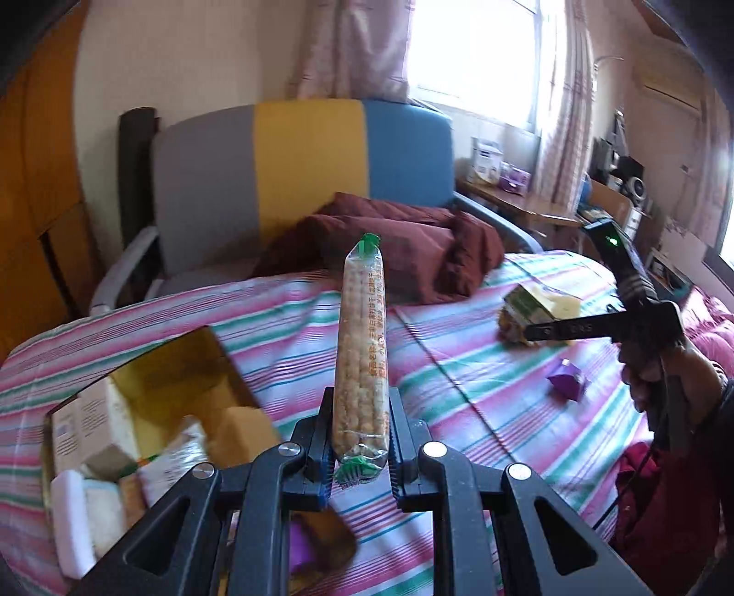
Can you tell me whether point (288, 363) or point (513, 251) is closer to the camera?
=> point (288, 363)
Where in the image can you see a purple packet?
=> (569, 381)
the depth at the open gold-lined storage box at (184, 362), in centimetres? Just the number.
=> 28.1
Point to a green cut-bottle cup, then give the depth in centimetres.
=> No green cut-bottle cup in this image.
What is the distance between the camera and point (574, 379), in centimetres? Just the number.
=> 27.3
